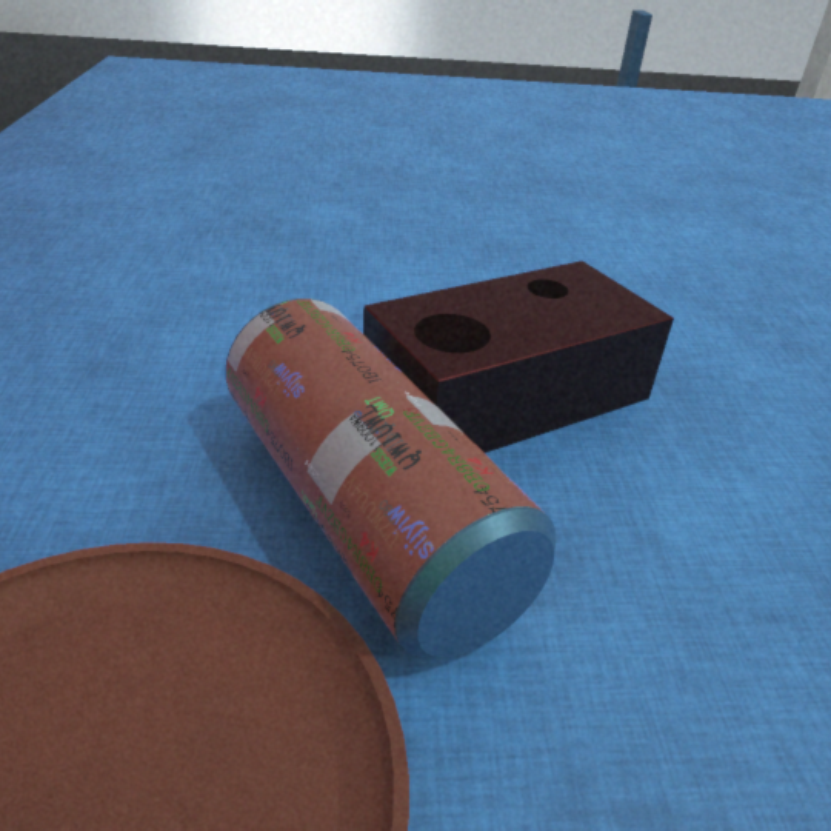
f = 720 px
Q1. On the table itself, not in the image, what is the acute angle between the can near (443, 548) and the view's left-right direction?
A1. 59 degrees

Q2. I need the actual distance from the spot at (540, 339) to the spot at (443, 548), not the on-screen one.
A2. 12.3 cm

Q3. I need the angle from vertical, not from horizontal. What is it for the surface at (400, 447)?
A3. 77 degrees

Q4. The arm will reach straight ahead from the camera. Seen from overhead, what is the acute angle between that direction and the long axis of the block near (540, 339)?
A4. 58 degrees

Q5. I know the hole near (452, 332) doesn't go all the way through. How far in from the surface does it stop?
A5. 1.3 cm

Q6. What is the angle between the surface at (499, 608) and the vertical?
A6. 0 degrees

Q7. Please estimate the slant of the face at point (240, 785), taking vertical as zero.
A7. 90 degrees

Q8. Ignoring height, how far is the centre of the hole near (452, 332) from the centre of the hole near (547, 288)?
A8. 6.0 cm

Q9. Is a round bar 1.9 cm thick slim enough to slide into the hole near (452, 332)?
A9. Yes

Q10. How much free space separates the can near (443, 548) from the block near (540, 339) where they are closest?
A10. 0.4 cm

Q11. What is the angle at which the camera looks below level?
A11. 37 degrees

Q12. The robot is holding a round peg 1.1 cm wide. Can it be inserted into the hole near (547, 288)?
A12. Yes

